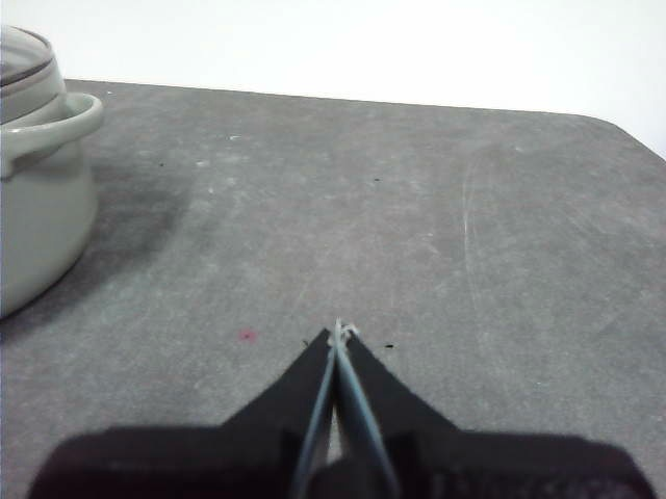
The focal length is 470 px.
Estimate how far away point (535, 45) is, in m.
0.662
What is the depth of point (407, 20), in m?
0.654
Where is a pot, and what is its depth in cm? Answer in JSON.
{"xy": [36, 187], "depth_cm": 26.0}
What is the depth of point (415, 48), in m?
0.673
